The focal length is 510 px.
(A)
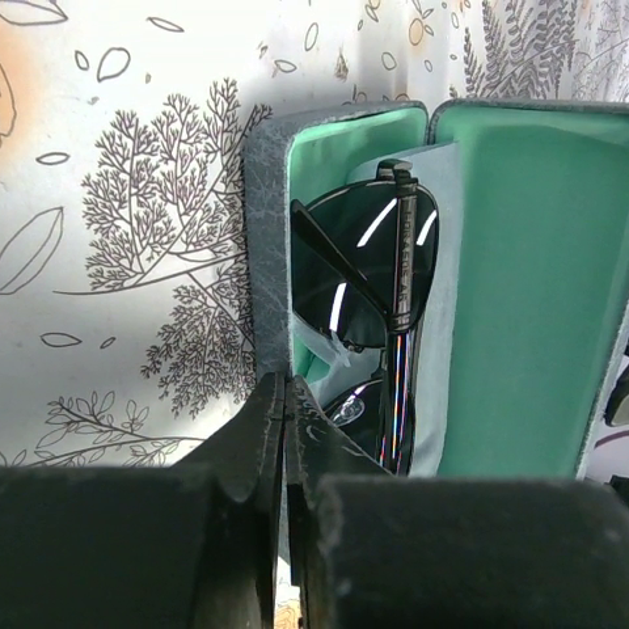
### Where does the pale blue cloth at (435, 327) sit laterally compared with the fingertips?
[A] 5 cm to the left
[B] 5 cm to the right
B

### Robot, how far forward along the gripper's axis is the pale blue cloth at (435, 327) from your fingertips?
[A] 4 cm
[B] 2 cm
A

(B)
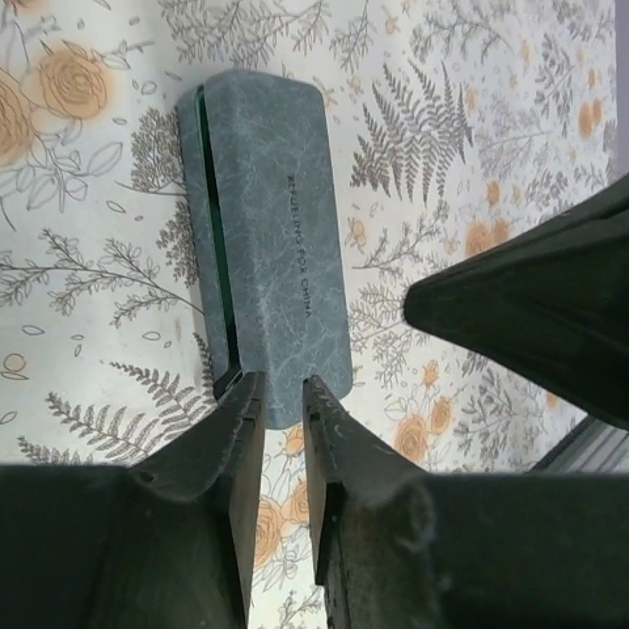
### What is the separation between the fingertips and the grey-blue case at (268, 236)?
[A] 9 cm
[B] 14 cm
A

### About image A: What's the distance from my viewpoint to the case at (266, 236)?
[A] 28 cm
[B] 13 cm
B

